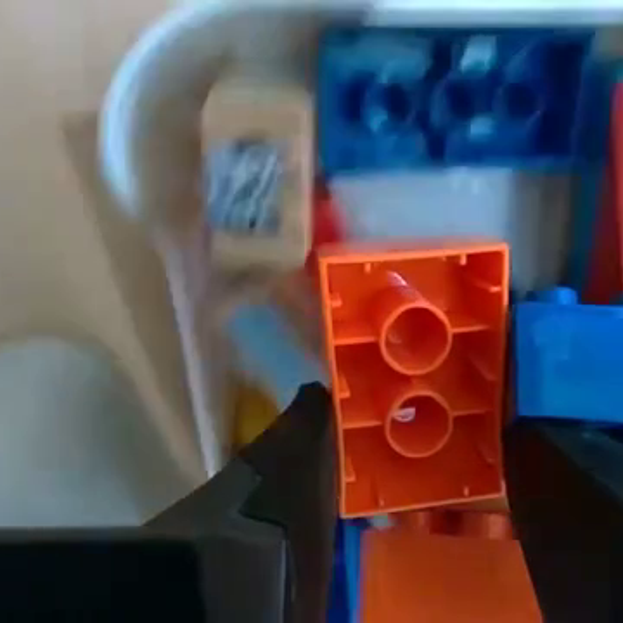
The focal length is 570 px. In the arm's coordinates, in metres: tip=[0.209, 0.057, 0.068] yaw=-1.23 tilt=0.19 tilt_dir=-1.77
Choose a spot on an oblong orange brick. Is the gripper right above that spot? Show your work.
Oblong orange brick: at (416, 379)
Going straight down, the gripper lands at: (424, 410)
Offset right in the picture ~ -0.003 m
Offset up in the picture ~ 0.010 m
Picture right, in the arm's axes = (cos(yaw), sin(yaw)) = (cos(-1.23), sin(-1.23)) = (0.334, -0.942)
Picture up, in the arm's axes = (-sin(yaw), cos(yaw)) = (0.942, 0.334)
Move = offset right * picture right + offset up * picture up = -0.003 * (0.334, -0.942) + 0.010 * (0.942, 0.334) = (0.008, 0.006) m
New position = tip + move = (0.209, 0.057) + (0.008, 0.006) = (0.217, 0.063) m
Distance to move = sqrt(0.008**2 + 0.006**2) = 0.010 m
Lined up (within 0.02 m)? 0.010 < 0.02, so yes
